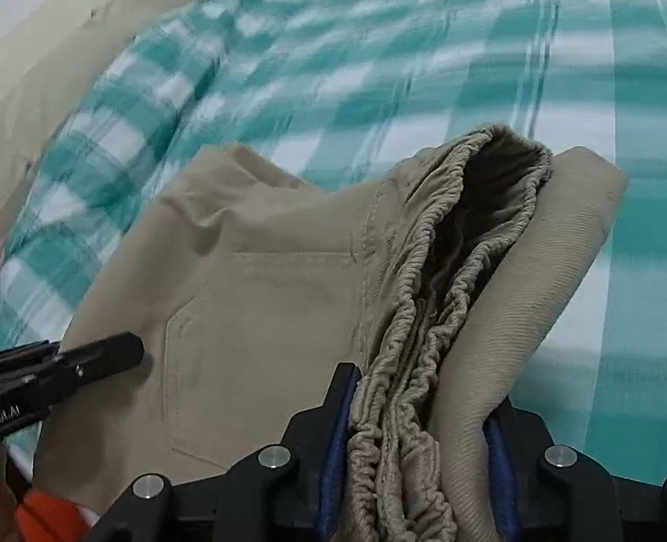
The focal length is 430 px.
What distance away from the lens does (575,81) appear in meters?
0.352

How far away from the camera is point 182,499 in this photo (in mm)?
71

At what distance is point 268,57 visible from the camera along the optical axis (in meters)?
0.821

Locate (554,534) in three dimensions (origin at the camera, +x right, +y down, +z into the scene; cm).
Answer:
(3.5, 4.6, 5.5)

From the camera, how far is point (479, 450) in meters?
0.081

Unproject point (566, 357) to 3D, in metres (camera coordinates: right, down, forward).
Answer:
(0.142, 0.055, 0.232)

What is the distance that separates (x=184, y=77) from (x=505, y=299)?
902 millimetres

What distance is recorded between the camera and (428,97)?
45.4cm

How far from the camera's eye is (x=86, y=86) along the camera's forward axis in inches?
36.90

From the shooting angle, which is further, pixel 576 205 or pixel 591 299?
pixel 591 299

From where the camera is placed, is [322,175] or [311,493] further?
[322,175]

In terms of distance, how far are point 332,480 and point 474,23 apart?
24.94 inches

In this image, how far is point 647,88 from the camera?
0.988 ft

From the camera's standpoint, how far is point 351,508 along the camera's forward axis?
3.14 inches

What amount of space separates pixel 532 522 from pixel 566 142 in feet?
1.150

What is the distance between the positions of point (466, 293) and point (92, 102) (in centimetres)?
88.7
